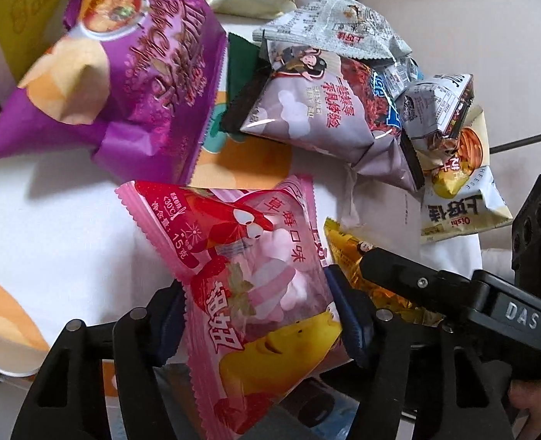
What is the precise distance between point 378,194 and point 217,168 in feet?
0.525

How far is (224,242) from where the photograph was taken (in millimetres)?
99

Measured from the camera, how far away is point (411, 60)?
0.181 metres

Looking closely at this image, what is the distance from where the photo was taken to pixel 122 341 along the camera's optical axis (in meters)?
0.059

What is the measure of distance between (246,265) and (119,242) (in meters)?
0.080

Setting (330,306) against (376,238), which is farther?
(376,238)

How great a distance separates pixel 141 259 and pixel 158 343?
7.0 centimetres

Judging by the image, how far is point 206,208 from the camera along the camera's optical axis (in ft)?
0.320

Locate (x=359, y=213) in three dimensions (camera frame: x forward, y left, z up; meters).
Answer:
(0.203, -0.079, 0.005)

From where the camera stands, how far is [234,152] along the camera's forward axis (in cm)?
15.8

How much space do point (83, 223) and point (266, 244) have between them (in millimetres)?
108

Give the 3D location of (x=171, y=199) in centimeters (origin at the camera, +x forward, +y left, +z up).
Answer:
(8.8, 3.9, 0.8)

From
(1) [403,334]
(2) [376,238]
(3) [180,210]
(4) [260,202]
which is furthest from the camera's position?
(2) [376,238]

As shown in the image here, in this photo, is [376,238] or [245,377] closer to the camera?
[245,377]

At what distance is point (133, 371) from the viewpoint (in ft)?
0.161

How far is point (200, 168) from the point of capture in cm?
14.5

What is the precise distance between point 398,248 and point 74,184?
0.276 m

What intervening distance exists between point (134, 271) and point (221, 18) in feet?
0.779

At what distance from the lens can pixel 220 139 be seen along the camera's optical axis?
153 millimetres

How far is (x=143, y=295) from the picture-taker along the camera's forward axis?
12.0 cm

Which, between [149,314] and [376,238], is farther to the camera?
[376,238]

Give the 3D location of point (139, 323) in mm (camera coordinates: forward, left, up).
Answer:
(71, 47, -38)

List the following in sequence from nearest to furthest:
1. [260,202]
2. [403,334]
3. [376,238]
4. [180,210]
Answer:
[403,334] < [180,210] < [260,202] < [376,238]
